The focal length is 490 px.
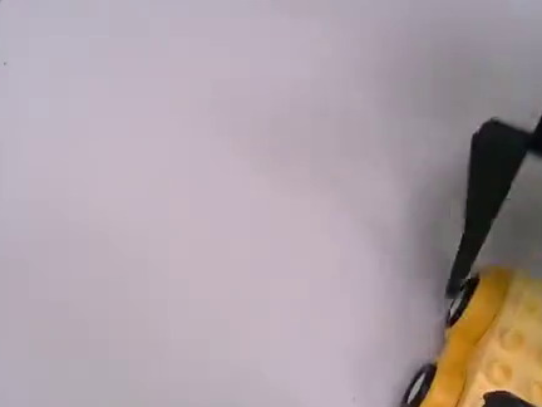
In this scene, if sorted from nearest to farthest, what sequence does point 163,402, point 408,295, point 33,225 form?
point 163,402
point 408,295
point 33,225

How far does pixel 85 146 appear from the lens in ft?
0.977

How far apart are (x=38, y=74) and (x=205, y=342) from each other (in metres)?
0.215

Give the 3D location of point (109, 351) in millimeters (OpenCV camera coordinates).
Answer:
(-82, 75, 240)

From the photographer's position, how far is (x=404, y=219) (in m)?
0.273

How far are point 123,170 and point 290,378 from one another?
0.154 metres

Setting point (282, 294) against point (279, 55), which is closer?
point (282, 294)

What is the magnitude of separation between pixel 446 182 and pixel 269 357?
5.49 inches

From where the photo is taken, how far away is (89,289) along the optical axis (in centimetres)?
25.5

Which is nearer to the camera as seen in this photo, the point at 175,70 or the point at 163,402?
the point at 163,402

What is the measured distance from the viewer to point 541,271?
0.259 meters

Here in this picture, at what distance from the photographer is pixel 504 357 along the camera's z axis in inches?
7.90

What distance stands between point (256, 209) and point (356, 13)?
6.33 inches

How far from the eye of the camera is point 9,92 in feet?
1.046

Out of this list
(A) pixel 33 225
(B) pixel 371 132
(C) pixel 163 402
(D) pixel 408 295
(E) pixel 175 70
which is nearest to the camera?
(C) pixel 163 402

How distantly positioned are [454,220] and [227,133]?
0.139 metres

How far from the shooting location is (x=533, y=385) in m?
0.195

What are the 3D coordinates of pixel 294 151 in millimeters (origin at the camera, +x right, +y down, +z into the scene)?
(13, -30, 293)

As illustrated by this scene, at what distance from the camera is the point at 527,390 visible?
194mm

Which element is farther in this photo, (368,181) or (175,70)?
(175,70)

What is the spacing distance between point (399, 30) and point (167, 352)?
9.87 inches

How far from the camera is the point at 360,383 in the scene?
23.3cm

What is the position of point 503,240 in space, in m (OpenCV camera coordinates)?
(0.124, 0.020, 0.267)
